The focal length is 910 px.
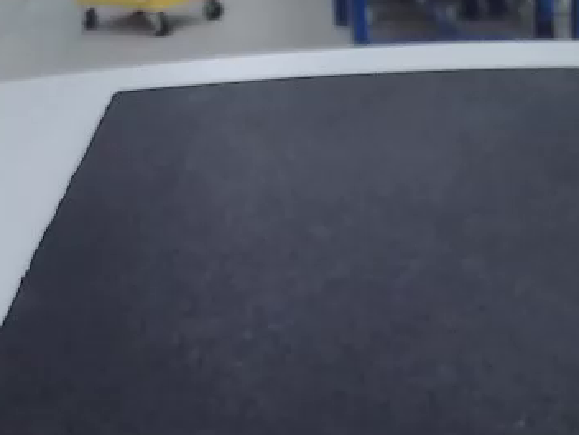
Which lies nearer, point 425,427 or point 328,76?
point 425,427

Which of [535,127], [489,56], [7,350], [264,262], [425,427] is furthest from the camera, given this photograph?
[489,56]

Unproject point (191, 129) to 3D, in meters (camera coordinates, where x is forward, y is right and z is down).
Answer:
(0.832, -0.090, -0.081)

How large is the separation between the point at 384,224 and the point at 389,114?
0.761ft

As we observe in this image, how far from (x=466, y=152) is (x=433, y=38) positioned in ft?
10.380

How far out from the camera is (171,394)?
462mm

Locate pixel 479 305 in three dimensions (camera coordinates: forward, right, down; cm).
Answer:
(52.2, 11.2, 5.1)

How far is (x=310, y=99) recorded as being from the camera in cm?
89.0

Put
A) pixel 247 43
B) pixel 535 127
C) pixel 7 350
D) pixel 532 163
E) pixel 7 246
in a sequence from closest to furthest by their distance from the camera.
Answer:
pixel 7 350 → pixel 7 246 → pixel 532 163 → pixel 535 127 → pixel 247 43

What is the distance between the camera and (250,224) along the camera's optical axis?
25.26 inches

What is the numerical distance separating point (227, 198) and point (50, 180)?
16.9 centimetres

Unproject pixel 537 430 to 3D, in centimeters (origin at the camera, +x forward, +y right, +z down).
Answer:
(41.4, 12.0, 10.1)

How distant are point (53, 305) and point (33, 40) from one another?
4.165 metres

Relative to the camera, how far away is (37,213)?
690 millimetres

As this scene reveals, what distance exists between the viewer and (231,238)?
24.50 inches

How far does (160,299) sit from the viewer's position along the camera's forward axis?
55.4 centimetres

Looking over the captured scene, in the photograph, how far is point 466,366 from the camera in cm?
46.7

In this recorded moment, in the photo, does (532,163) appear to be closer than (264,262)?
No

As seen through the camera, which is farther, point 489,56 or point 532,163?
point 489,56

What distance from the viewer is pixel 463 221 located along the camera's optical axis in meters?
0.622

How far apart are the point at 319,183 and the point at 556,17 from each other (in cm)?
355.4

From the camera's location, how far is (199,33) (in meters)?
4.250

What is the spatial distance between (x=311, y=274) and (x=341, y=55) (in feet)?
1.712
